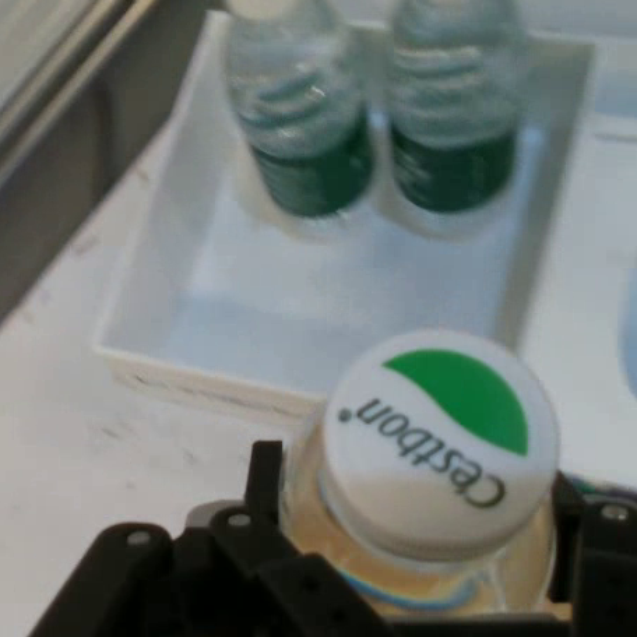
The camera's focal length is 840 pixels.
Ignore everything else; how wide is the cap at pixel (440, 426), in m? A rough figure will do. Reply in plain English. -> The cap at pixel (440, 426) measures 0.04 m across.
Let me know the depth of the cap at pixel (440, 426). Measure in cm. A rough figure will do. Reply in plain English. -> The cap at pixel (440, 426) appears at a camera distance of 14 cm.
